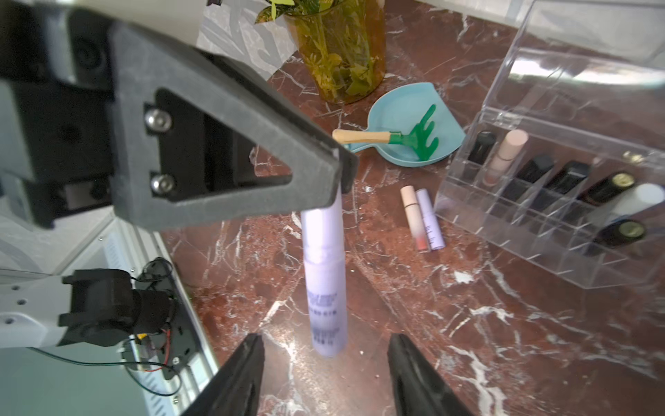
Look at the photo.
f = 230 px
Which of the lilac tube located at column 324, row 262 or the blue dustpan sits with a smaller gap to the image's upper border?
the blue dustpan

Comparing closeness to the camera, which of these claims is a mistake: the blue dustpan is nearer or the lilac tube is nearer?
the blue dustpan is nearer

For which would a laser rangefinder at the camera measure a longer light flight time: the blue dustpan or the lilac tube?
the blue dustpan

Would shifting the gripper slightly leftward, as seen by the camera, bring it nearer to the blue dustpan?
no

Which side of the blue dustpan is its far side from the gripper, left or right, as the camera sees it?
right

